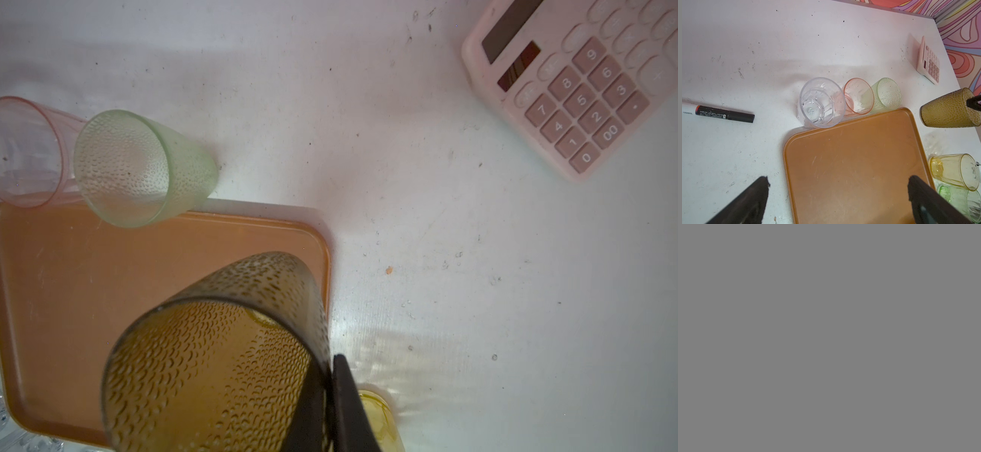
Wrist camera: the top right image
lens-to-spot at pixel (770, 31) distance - 0.326 m
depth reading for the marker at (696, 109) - 0.242 m
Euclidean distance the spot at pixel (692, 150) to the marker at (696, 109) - 0.061 m
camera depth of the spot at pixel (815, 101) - 0.334 m
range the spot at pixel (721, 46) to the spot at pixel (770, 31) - 0.101 m
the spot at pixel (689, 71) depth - 0.259 m
